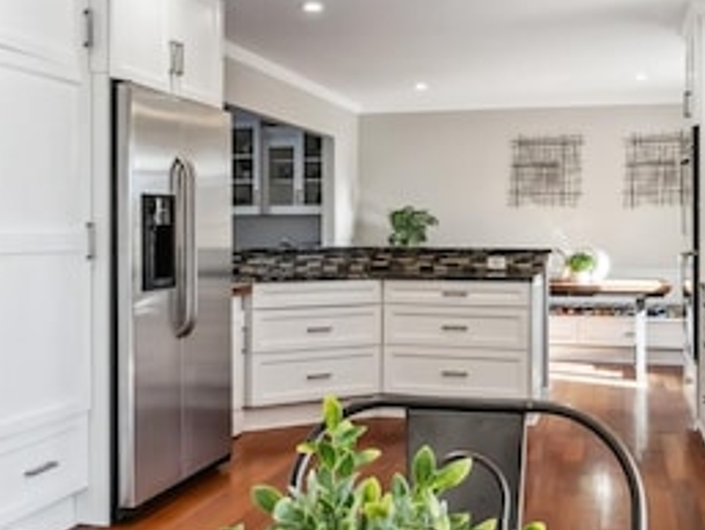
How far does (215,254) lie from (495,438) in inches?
110

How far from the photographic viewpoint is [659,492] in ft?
12.2

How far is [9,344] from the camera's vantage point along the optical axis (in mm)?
2990

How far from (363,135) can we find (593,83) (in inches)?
98.3

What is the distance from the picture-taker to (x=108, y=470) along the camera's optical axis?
11.3 ft

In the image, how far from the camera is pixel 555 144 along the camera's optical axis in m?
8.15

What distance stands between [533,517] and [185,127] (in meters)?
2.17

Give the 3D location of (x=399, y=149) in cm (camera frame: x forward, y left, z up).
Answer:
(865, -48, 117)

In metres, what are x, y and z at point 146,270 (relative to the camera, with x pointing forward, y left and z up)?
(3.51, 0.81, -0.02)

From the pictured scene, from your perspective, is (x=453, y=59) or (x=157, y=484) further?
(x=453, y=59)

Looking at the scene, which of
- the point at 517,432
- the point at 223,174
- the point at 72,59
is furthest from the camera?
the point at 223,174

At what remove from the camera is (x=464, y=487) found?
4.76ft

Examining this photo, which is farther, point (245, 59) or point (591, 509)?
point (245, 59)

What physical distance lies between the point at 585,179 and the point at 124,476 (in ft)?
18.9

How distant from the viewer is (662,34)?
17.3ft

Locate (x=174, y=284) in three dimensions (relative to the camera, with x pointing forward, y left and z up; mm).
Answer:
(3677, 736, -73)

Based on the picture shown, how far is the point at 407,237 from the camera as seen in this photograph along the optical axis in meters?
8.25

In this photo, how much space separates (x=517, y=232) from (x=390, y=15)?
383cm

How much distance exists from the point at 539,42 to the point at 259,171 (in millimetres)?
3219

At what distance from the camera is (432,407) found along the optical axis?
139cm

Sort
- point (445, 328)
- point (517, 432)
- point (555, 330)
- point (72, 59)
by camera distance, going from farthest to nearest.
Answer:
point (555, 330), point (445, 328), point (72, 59), point (517, 432)

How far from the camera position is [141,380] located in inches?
137
